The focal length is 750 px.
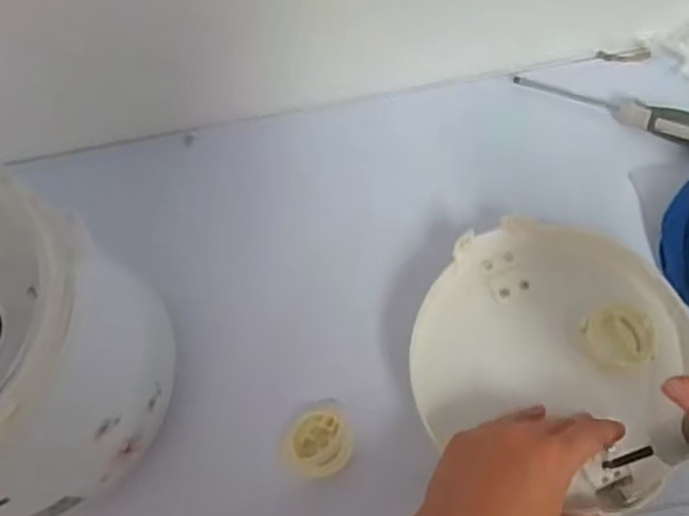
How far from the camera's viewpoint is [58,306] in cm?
45.4

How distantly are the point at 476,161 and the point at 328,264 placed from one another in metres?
0.166

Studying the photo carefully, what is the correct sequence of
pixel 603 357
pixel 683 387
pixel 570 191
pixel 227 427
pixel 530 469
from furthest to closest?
pixel 227 427
pixel 570 191
pixel 603 357
pixel 530 469
pixel 683 387

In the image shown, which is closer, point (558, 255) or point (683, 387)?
point (683, 387)

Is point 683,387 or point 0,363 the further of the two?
point 0,363

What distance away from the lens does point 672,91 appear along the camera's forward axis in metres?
0.629

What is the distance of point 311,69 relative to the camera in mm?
727

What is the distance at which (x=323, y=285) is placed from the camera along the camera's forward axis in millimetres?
705

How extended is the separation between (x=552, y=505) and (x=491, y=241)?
212 mm

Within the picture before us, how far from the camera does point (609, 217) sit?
1.996 feet

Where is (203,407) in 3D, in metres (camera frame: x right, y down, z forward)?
(-0.120, 0.132, 0.695)

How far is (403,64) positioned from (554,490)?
44.5 cm

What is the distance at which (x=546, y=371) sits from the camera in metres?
0.534

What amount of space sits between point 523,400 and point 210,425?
0.992ft

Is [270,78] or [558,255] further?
[270,78]

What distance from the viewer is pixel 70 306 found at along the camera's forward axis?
461 mm

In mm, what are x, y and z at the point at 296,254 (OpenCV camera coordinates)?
(-41, -4, 702)

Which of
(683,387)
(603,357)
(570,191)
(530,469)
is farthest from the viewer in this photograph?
(570,191)

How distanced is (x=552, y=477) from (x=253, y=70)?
1.530 feet

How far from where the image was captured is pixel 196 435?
0.695 m

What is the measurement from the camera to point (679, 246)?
1.833 feet

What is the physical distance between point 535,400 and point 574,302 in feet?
0.279

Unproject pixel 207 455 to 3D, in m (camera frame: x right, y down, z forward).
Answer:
(-0.117, 0.174, 0.696)
